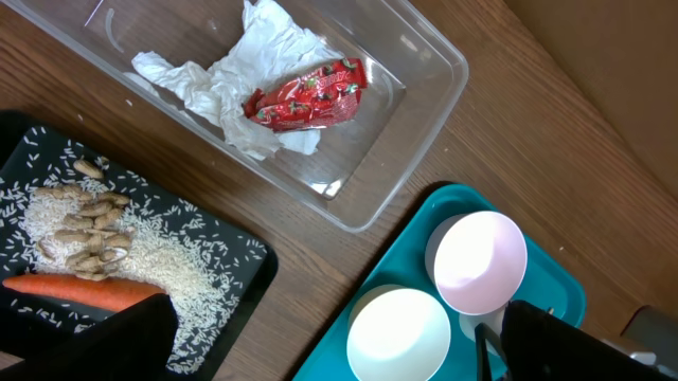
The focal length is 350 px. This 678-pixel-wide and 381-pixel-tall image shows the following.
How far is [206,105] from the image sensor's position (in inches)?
11.56

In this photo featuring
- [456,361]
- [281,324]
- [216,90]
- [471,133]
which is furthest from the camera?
[456,361]

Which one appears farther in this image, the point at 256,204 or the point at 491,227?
the point at 491,227

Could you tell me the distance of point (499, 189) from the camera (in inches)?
17.26

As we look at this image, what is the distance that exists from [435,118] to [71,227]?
348 mm

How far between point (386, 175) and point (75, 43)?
297 mm

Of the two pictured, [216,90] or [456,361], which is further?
[456,361]

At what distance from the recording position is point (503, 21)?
1.355ft

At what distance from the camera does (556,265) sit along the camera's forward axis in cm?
45.9

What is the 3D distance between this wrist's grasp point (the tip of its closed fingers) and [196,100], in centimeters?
25.8

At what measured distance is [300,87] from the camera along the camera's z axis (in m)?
0.305

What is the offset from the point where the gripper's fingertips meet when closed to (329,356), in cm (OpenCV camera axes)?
(-1.2, 16.1, 31.0)

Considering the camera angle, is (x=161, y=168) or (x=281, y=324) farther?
(x=281, y=324)

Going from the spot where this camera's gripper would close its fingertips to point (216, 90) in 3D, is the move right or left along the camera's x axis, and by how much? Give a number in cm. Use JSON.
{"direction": "left", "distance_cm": 10.5}

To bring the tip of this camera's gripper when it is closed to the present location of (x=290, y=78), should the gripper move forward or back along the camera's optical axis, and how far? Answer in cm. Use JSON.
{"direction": "forward", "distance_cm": 23.9}

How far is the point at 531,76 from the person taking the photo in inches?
16.98

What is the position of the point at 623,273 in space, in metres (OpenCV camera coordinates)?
(0.422, 0.123, 0.508)

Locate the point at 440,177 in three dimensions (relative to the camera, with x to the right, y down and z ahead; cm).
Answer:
(11.9, -1.7, 41.6)

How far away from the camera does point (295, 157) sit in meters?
0.370

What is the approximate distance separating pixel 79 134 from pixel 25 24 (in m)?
0.101

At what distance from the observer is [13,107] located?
0.304m

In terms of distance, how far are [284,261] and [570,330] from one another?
1.086ft

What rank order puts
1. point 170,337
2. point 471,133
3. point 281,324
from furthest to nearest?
point 471,133
point 281,324
point 170,337

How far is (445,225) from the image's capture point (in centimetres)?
39.8

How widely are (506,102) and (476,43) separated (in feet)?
0.267

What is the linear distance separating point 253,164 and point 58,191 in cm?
19.0

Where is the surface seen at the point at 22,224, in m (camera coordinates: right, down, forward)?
(-0.291, 0.030, 0.311)
